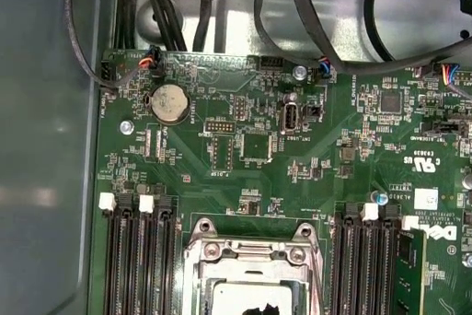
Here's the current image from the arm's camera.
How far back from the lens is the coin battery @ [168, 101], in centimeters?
19.6 centimeters
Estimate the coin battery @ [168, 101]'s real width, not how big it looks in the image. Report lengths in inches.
0.8 inches
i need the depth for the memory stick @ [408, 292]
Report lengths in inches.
7.1 inches
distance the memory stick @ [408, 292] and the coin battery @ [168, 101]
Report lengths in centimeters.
15.7 centimeters
